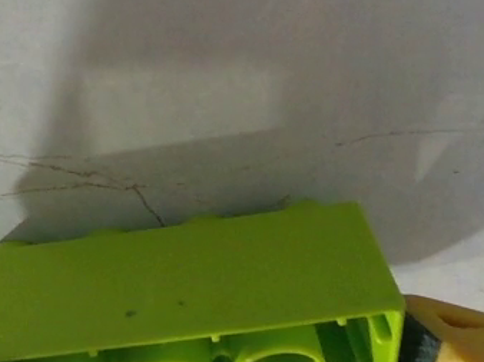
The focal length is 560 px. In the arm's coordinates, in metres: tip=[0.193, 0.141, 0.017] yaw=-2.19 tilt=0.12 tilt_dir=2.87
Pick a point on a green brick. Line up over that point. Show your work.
Green brick: pixel (181, 272)
Where the gripper would land: (168, 328)
Offset right in the picture ~ 0.002 m
Offset up in the picture ~ 0.018 m
Picture right, in the arm's axes = (cos(yaw), sin(yaw)) = (cos(-2.19), sin(-2.19)) = (-0.580, -0.814)
Picture up, in the arm's axes = (-sin(yaw), cos(yaw)) = (0.814, -0.580)
Move = offset right * picture right + offset up * picture up = 0.002 * (-0.580, -0.814) + 0.018 * (0.814, -0.580) = (0.013, -0.012) m
Goal = tip + move = (0.193, 0.141) + (0.013, -0.012) = (0.206, 0.129) m
Distance to move = sqrt(0.013**2 + (-0.012)**2) = 0.018 m
Already lined up (within 0.02 m)? 0.018 < 0.02, so yes
